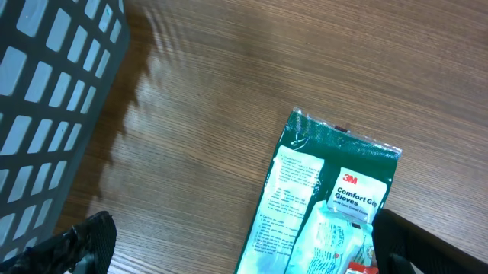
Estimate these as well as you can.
Would you say the green glove package at (331, 171) is left or right of the gripper?
=> right
How far must the jaws travel forward to reach the level of the green glove package at (331, 171) in centimetres? Roughly is fine.
=> approximately 16 cm
